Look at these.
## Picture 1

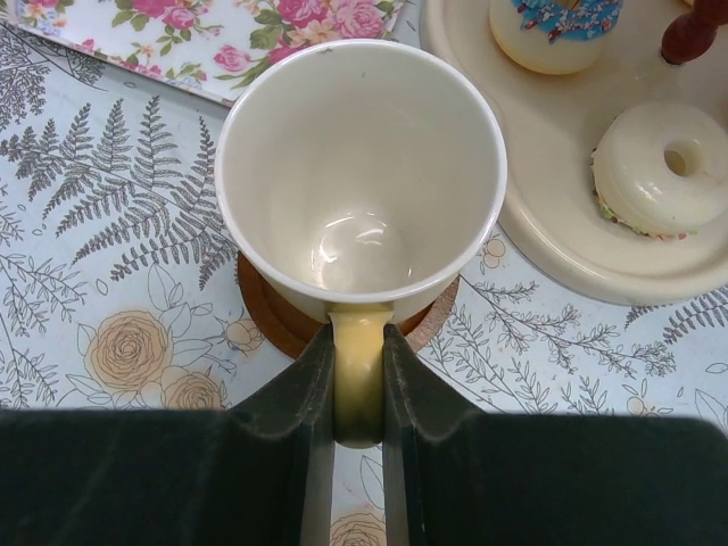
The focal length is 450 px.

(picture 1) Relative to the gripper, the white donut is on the right.
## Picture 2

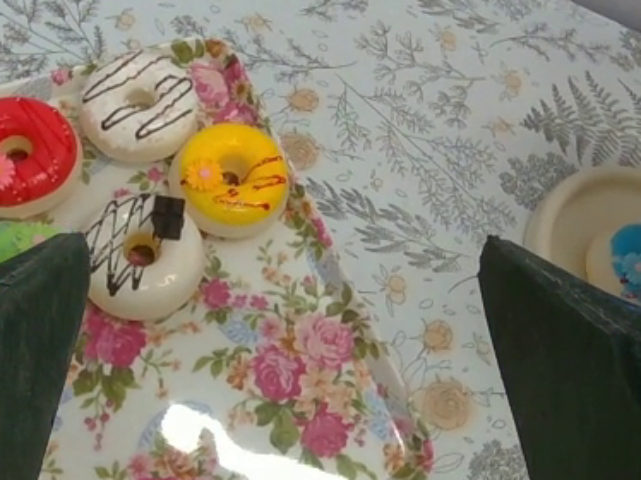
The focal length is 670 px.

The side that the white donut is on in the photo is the left.
